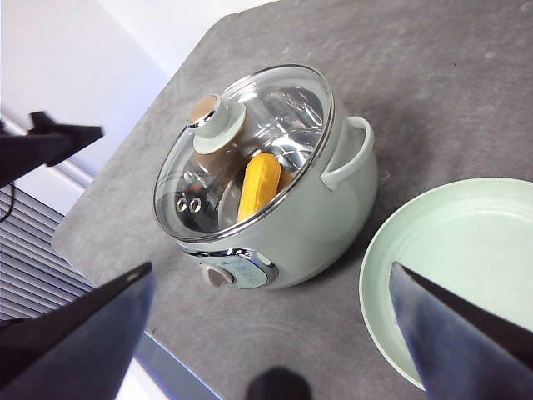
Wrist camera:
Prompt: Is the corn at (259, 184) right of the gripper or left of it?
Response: Left.

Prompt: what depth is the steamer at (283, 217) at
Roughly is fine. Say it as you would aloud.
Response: Thirty-four centimetres.

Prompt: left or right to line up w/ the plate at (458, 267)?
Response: Right.

